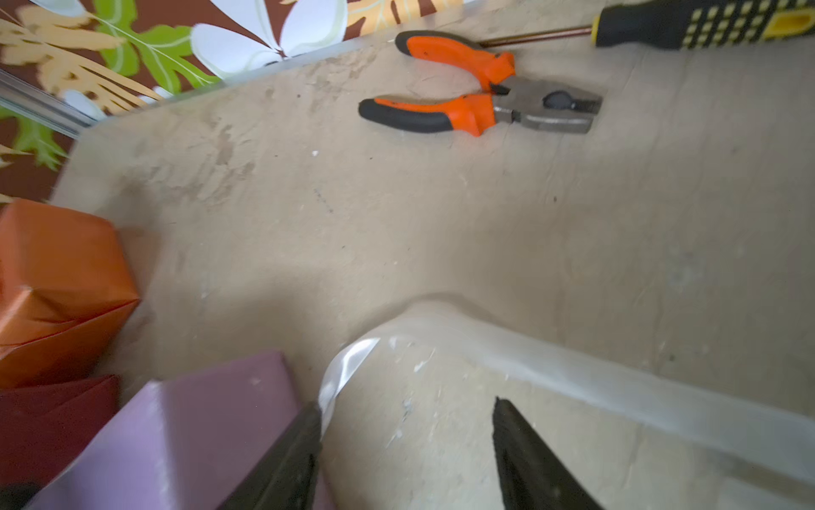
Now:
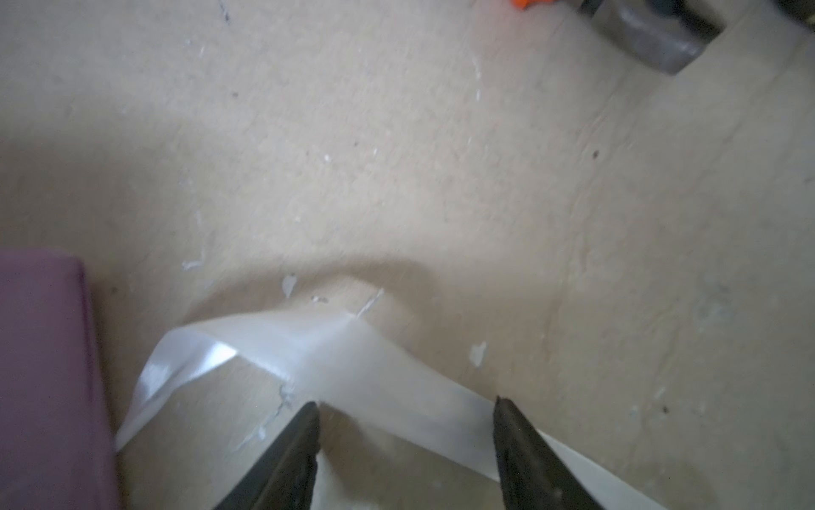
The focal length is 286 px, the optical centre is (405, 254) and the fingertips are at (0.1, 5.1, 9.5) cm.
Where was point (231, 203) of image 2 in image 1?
[354, 304]
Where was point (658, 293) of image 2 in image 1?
[635, 274]
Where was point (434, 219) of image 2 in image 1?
[463, 276]
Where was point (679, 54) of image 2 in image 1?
[578, 126]
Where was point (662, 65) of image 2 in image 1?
[577, 131]
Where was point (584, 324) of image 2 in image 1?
[584, 312]
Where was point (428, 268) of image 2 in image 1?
[469, 301]
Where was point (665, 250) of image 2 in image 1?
[630, 242]
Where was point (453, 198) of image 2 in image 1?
[471, 259]
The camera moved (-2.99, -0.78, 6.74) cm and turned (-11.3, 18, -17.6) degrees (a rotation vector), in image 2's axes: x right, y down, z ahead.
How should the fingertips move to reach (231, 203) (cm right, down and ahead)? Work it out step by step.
Match in image 1: (354, 304)
Lens distortion: small
With the camera's turn undone = (354, 304) rotated by (11.3, -18, 17.6) degrees = (249, 216)
Shift in x = 249 - 231 = 18 px
Pixels from centre = 249 - 405 = -156 px
Depth = (focal length × move right - pixels from centre × move ahead) / shift = (286 × (-2.99) - (-156) × 6.74) / 18 = (-855.14 - (-1051.44)) / 18 = 196.3 / 18 = 10.9 cm
Right of the camera = (x - centre x) × depth / focal length = (231 - 405) × 10.9 / 286 = -6.6 cm
Down from the camera = (y - centre y) × depth / focal length = (203 - 254) × 10.9 / 286 = -1.9 cm
From the fingertips = (right, down, depth) - fingertips = (-6.6, -1.9, 10.9) - (0.1, 5.1, 9.5) = (-6.7, -7.0, 1.4) cm
Would the fingertips close on that exact spot? no
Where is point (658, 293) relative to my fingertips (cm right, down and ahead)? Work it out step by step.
Match in image 1: (635, 274)
Lens distortion: small
With the camera's turn undone = (635, 274) rotated by (11.3, -18, 17.6) degrees = (507, 264)
Shift in x = 507 - 658 = -151 px
Pixels from centre = 507 - 405 = 102 px
Depth = (focal length × move right - pixels from centre × move ahead) / shift = (286 × (-2.99) - 102 × 6.74) / (-151) = (-855.14 - 687.48) / (-151) = -1542.62 / (-151) = 10.2 cm
Right of the camera = (x - centre x) × depth / focal length = (658 - 405) × 10.2 / 286 = 9.0 cm
Down from the camera = (y - centre y) × depth / focal length = (293 - 254) × 10.2 / 286 = 1.4 cm
From the fingertips = (right, down, depth) - fingertips = (9.0, 1.4, 10.2) - (0.1, 5.1, 9.5) = (8.9, -3.7, 0.7) cm
Would the fingertips close on that exact spot? no
